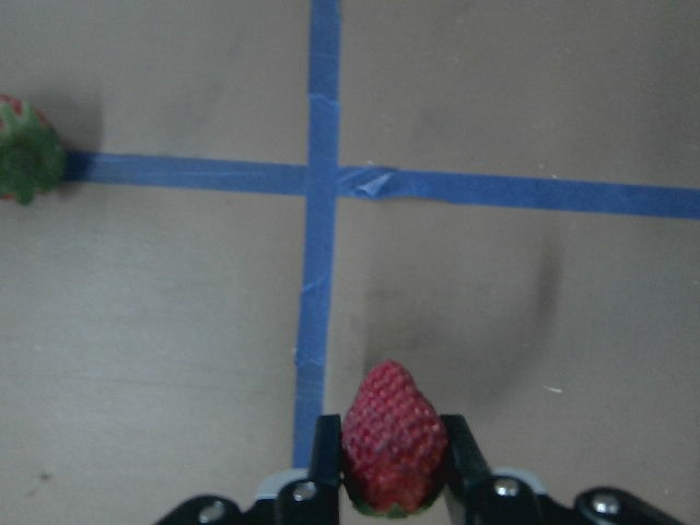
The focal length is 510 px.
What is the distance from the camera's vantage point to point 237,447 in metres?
0.18

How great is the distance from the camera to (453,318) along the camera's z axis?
0.17 meters

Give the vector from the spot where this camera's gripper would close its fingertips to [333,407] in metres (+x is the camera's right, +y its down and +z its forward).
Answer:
(-0.019, -0.008, 0.016)

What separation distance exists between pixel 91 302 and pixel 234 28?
0.336ft

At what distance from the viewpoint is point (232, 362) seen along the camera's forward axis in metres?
0.17

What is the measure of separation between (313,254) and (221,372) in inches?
2.05

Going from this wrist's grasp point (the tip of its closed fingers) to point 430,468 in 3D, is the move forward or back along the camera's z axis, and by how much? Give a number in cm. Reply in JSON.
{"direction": "back", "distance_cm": 3.2}

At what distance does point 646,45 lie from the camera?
6.40 inches

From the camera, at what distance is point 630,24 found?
0.531 ft

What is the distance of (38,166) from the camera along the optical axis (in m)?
0.15

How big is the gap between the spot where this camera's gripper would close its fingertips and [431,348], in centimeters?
3.6

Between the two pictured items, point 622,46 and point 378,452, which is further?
point 622,46

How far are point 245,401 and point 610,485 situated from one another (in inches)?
5.24

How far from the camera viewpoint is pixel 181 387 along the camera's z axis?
0.577ft

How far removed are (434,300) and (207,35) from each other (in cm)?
11.4

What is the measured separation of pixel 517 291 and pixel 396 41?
9.2cm

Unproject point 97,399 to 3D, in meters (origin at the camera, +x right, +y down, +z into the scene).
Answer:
(-0.088, 0.047, 0.176)

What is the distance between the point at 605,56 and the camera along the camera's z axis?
0.16 m

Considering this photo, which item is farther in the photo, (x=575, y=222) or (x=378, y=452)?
(x=575, y=222)

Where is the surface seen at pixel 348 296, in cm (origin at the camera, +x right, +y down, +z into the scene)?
(-0.1, 1.1, 17.2)

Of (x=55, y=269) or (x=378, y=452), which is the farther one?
(x=55, y=269)

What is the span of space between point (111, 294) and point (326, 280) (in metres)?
0.07

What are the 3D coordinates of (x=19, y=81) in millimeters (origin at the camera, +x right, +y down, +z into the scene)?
(-108, -60, 164)

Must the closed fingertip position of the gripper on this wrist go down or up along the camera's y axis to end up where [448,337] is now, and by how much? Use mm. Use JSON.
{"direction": "up", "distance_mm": 33}

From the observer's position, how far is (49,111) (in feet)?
0.54
